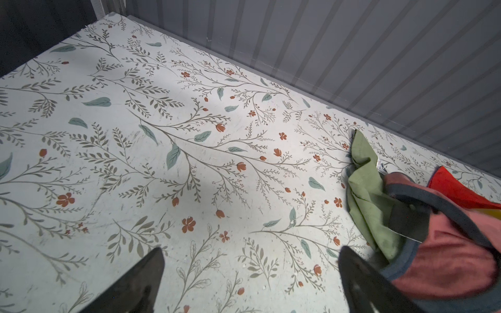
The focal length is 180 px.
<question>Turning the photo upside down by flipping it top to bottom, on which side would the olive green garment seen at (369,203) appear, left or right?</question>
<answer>right</answer>
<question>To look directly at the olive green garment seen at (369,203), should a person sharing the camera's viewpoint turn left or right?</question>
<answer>right</answer>
